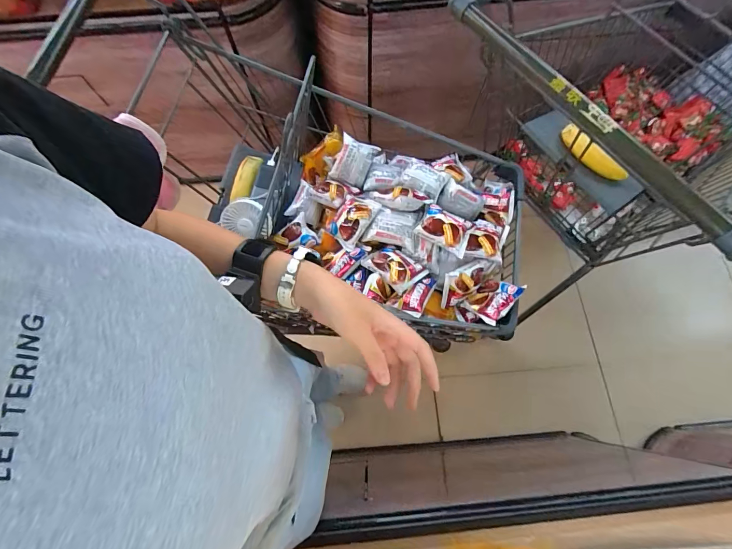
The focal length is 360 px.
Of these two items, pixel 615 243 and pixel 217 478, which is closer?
pixel 217 478

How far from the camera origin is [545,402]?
1243 mm

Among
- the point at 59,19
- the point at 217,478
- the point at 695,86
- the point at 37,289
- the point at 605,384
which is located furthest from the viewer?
the point at 605,384

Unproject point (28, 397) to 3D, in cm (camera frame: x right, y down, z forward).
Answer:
(-14.4, 5.3, 15.4)

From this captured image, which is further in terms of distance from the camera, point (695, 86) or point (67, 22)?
point (695, 86)

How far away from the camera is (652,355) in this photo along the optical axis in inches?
51.85

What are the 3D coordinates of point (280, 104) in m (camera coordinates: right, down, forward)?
(-0.183, -0.365, 0.775)

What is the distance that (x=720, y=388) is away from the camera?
1.266 meters

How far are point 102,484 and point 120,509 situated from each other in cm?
1.4

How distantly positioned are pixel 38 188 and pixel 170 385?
5.09 inches

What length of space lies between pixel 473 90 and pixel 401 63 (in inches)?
10.48

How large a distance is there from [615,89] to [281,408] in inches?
50.11

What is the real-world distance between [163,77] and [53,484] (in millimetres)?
1187

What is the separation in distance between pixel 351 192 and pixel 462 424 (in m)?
0.929

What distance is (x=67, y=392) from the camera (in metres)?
0.166

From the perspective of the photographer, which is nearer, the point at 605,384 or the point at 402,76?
the point at 402,76

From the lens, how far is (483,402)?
1267 mm

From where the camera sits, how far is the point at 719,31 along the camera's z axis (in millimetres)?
1001

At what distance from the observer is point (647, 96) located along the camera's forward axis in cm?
106.3

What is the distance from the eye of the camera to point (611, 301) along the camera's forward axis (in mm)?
1440

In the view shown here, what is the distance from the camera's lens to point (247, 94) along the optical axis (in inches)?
30.33

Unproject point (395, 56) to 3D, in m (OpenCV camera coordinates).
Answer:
(0.088, -0.644, 1.068)

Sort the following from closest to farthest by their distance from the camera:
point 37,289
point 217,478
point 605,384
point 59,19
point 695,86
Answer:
point 37,289
point 217,478
point 59,19
point 695,86
point 605,384
